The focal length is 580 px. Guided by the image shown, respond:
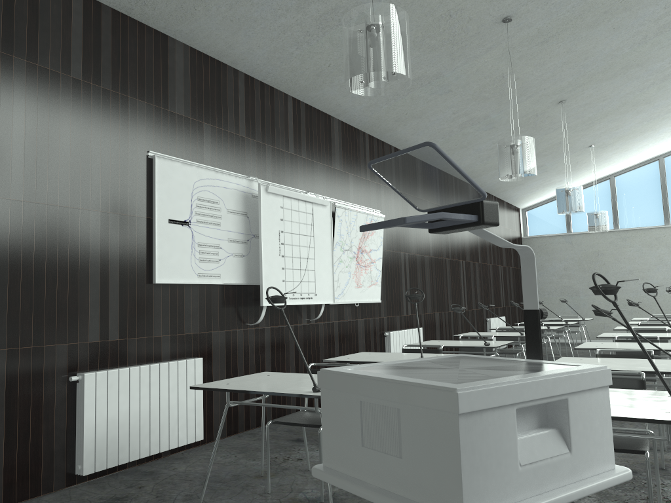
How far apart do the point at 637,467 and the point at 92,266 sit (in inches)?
149

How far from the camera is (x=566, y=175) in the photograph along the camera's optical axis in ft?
40.6

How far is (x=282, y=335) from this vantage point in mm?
5595

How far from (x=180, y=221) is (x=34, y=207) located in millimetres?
1160

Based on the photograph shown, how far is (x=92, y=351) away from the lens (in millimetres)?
3817

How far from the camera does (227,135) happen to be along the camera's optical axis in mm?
5148

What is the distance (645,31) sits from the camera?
6939mm

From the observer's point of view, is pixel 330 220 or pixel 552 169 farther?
pixel 552 169

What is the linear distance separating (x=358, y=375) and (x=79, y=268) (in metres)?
2.90

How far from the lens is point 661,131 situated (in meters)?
11.2

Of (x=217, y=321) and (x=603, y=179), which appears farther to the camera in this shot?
(x=603, y=179)

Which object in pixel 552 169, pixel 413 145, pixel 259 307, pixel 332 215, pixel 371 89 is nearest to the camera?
pixel 371 89

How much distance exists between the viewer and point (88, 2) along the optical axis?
4.07 meters

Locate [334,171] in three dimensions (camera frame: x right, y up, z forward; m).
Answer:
(-0.01, 0.93, 6.70)

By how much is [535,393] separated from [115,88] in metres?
3.81

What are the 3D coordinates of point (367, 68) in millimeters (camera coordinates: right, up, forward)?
(164, 926, 2937)

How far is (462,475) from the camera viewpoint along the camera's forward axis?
1167 mm

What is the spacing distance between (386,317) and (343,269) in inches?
53.4

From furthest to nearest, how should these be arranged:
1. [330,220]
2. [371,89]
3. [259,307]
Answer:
[330,220]
[259,307]
[371,89]

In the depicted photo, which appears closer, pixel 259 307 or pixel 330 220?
pixel 259 307

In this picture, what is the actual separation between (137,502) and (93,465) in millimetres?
532

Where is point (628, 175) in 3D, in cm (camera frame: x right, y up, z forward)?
(670, 175, 1330)

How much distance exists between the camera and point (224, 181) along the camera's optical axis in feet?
16.4
